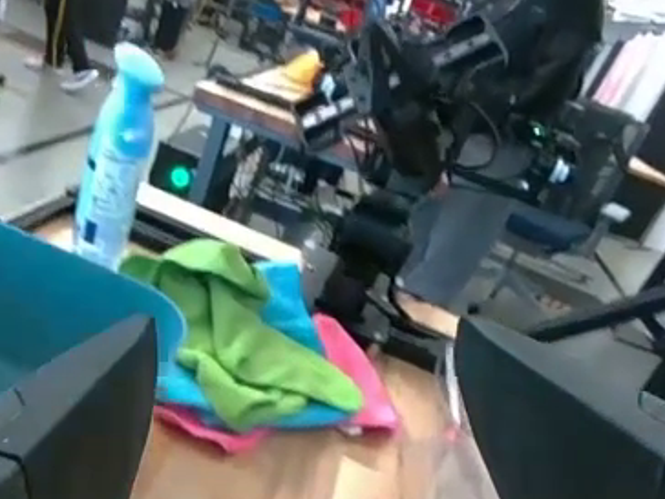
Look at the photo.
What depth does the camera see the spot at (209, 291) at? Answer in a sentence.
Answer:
That's 562 mm.
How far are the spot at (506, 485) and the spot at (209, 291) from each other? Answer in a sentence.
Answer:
That's roughly 490 mm.
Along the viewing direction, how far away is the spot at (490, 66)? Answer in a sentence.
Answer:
Its depth is about 518 mm.
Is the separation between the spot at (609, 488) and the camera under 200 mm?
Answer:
Yes
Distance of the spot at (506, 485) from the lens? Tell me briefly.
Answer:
95 mm from the camera.
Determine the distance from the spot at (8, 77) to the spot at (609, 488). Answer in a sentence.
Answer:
It comes to 4541 mm.
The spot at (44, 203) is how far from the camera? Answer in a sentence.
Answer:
I'd say 698 mm.
